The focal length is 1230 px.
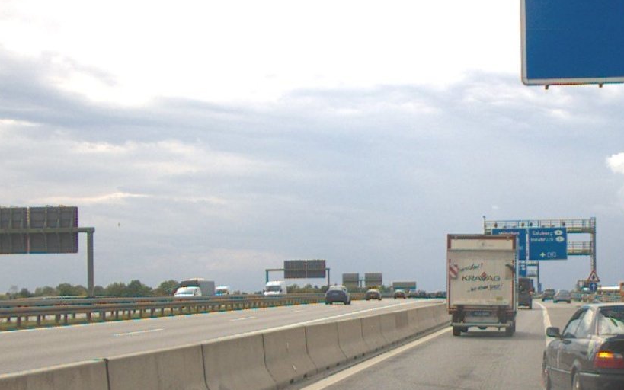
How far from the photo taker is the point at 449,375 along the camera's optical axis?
21160 millimetres

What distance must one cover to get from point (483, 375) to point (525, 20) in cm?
624

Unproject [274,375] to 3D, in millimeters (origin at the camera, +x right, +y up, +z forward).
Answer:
(-564, -2601, 18524)

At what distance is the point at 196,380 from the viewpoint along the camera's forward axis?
14.6m

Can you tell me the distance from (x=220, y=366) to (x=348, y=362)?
982cm

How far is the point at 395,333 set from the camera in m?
34.3

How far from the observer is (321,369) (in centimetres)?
2219

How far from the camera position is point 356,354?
26.6m

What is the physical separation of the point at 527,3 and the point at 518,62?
104cm

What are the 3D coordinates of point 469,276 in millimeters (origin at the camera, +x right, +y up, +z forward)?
(4867, -2383, 37725)

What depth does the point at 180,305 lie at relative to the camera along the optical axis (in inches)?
2648

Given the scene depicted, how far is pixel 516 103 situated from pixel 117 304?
37307mm

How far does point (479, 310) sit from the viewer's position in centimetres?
3789

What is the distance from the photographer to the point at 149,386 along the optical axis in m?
12.8

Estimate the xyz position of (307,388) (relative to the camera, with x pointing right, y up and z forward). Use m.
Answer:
(-0.07, -2.80, 18.61)

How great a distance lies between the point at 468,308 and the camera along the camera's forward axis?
125ft
